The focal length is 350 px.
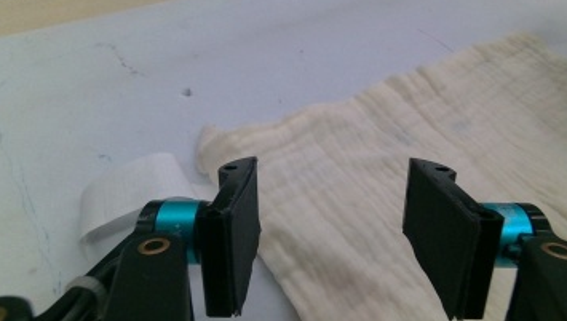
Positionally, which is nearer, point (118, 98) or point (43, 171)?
point (43, 171)

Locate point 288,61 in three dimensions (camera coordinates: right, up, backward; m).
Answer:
(0.004, 0.067, -0.236)

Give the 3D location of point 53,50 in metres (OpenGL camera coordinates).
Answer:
(-0.140, 0.067, -0.216)

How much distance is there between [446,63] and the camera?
0.26 meters

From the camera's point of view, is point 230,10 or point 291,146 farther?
point 230,10

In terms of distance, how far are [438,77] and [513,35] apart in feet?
0.34

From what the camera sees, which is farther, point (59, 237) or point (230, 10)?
point (230, 10)

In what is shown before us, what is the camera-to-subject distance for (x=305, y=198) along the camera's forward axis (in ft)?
0.57

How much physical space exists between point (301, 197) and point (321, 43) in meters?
0.13

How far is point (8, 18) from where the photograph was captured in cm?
22.9

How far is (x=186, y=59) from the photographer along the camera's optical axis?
22.5 centimetres

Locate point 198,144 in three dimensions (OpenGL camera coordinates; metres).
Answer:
(-0.045, 0.008, -0.186)

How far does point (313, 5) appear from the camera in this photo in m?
0.29

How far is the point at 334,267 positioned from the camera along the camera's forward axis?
15.3cm

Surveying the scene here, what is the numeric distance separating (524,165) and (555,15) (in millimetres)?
229

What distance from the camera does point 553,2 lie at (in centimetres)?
35.4

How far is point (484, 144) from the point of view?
0.21 meters

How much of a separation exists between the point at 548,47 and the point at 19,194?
0.39 metres

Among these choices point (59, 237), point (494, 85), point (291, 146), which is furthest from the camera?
point (494, 85)

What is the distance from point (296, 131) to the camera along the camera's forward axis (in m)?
0.20

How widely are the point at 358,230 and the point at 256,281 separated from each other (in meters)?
0.06

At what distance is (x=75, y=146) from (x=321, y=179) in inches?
4.94

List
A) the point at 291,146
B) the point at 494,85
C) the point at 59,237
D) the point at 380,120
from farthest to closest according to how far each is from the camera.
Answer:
the point at 494,85
the point at 380,120
the point at 291,146
the point at 59,237
